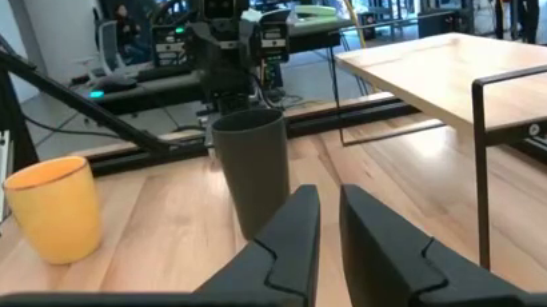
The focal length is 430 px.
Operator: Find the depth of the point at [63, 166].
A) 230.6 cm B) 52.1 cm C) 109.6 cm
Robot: B) 52.1 cm
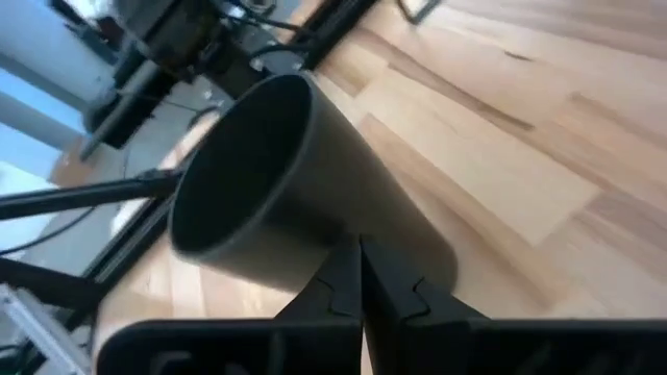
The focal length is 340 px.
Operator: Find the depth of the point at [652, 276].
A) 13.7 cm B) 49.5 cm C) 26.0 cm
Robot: A) 13.7 cm
